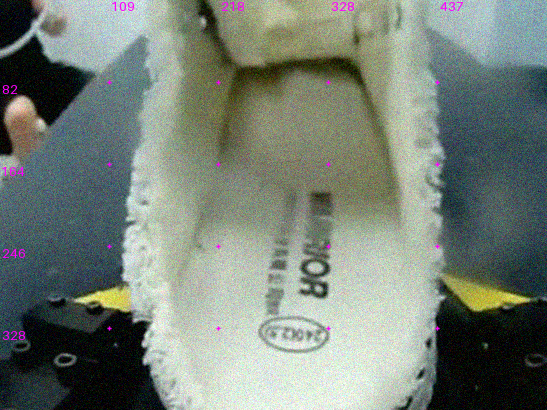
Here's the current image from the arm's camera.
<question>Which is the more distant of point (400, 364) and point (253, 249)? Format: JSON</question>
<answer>{"value": "point (253, 249)"}</answer>
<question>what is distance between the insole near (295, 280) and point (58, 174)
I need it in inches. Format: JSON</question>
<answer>{"value_in": 7.0}</answer>
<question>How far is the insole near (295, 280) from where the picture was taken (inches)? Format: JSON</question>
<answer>{"value_in": 4.1}</answer>
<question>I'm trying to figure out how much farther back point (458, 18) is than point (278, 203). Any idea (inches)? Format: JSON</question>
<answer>{"value_in": 8.1}</answer>
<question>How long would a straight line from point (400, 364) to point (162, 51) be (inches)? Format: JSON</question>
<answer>{"value_in": 4.0}</answer>
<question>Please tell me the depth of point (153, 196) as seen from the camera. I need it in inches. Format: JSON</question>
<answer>{"value_in": 3.6}</answer>
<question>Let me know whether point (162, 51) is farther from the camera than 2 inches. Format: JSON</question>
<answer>{"value": true}</answer>
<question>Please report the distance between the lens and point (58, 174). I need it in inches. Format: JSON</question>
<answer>{"value_in": 8.2}</answer>
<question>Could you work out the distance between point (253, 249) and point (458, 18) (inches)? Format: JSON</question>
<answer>{"value_in": 14.3}</answer>
